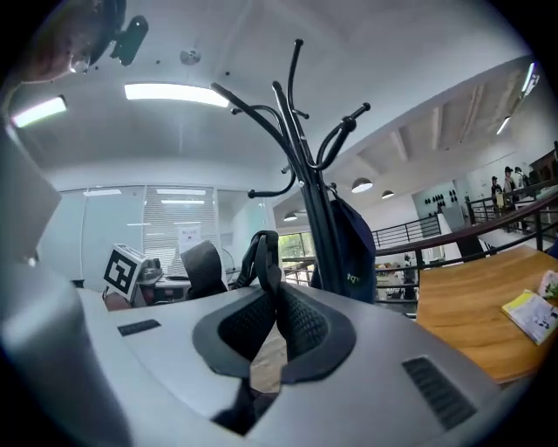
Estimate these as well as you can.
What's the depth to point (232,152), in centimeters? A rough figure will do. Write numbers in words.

two hundred forty-seven centimetres

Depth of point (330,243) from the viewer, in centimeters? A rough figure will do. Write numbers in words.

twenty-one centimetres

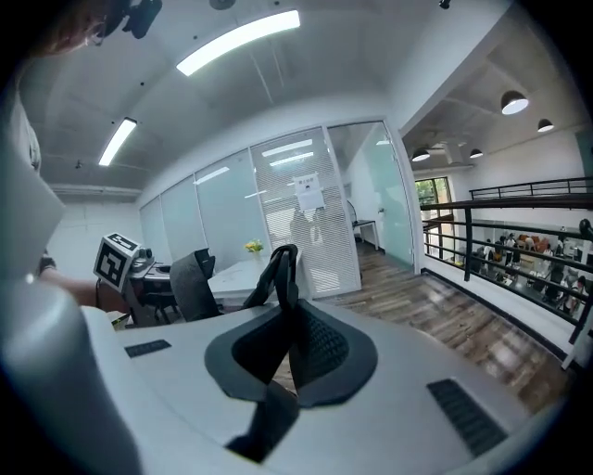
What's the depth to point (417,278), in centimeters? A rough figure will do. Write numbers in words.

one hundred sixty centimetres

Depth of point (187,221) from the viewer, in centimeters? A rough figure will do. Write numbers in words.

two hundred fourteen centimetres

